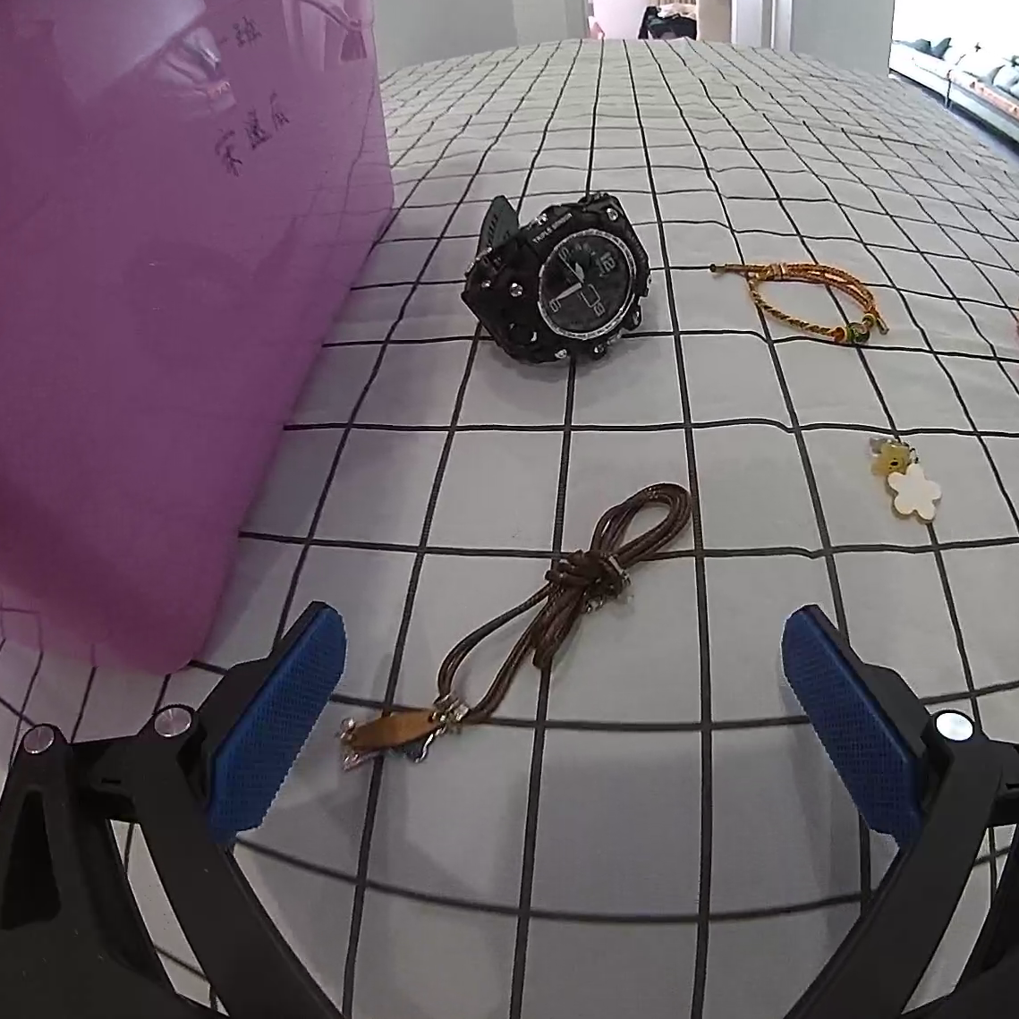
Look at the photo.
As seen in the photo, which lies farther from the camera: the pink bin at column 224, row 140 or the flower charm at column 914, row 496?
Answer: flower charm
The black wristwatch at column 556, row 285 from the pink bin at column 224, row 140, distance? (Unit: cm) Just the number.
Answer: 11.8
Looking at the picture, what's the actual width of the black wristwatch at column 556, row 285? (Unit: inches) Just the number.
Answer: 2.5
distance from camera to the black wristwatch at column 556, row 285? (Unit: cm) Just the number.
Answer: 17.7
